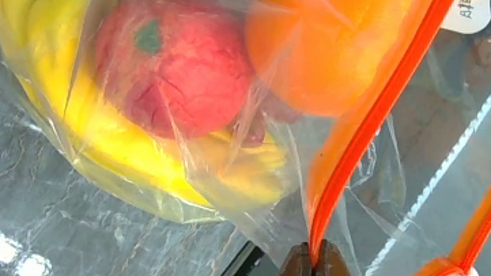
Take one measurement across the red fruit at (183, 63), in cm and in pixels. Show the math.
Real size: about 6.1 cm
Edges: (98, 72), (247, 57)
Size in pixels = sqrt((247 - 98)^2 + (72 - 57)^2) = 150 px
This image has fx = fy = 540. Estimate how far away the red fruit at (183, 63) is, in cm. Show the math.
Distance = focal length * real size / size in pixels = 540 * 6.1 / 150 = 22.0 cm
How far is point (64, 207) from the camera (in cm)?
29.6
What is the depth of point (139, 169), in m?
0.24
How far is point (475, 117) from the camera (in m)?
0.54
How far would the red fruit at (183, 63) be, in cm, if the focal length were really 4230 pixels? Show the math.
Distance = focal length * real size / size in pixels = 4230 * 6.1 / 150 = 172.0 cm
